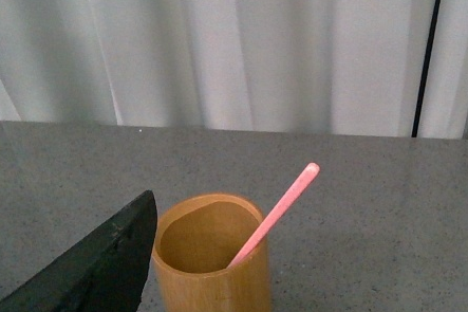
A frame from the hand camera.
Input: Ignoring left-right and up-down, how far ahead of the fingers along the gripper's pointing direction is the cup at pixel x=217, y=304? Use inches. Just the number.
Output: 3.8
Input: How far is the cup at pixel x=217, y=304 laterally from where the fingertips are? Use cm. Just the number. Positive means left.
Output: 5.4
